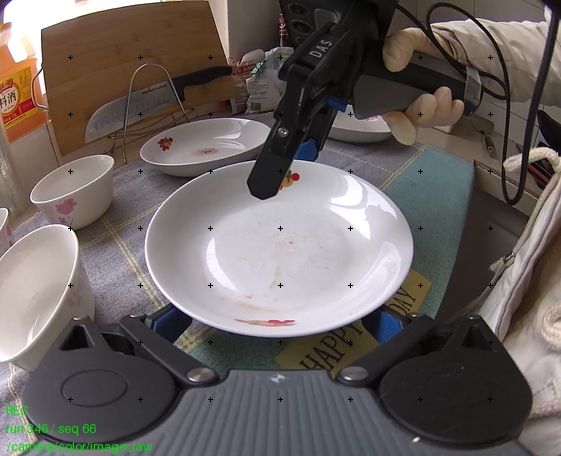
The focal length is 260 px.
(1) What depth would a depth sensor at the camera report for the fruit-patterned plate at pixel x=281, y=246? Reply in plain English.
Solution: That's 18.6 cm.
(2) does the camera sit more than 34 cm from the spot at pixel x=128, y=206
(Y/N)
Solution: N
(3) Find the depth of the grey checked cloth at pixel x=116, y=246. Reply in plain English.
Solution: About 21.0 cm.
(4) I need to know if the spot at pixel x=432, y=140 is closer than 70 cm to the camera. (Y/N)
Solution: Y
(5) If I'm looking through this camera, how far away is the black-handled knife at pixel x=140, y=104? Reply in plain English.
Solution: Close to 34.3 cm.
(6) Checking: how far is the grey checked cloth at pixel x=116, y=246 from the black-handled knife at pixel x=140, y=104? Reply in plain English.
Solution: I'd say 26.9 cm.
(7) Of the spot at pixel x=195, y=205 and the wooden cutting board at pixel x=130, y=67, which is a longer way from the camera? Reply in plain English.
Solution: The wooden cutting board at pixel x=130, y=67, I'd say.
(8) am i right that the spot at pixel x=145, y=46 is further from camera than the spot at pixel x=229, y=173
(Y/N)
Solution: Y
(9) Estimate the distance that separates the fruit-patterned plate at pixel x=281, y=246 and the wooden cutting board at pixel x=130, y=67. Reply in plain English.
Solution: That's roughly 40.4 cm.
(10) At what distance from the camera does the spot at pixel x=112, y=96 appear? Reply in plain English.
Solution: Its depth is about 31.2 cm.
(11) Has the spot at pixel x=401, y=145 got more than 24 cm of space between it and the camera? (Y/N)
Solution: Y
